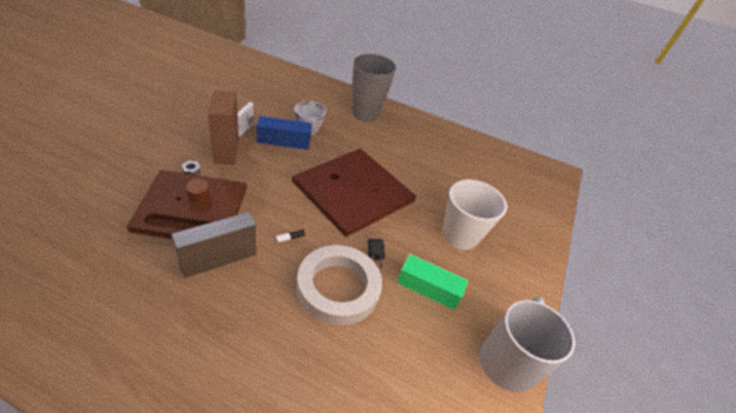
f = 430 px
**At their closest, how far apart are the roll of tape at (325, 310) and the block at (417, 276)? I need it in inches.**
1.1

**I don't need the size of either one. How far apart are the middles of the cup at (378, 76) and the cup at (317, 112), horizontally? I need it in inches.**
5.3

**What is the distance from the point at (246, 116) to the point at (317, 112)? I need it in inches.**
5.4

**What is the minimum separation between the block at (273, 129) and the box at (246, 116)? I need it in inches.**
1.0

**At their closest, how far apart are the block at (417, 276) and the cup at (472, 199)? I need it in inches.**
2.9

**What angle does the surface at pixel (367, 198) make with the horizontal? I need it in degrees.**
1

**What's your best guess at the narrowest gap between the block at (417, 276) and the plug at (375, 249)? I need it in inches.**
1.1

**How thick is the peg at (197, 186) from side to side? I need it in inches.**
1.3

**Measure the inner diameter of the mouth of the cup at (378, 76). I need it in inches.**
3.1

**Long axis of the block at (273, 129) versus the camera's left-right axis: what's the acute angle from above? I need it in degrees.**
1

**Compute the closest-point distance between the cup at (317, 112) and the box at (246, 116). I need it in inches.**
3.1

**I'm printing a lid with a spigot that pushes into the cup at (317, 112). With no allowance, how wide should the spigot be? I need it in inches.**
2.2

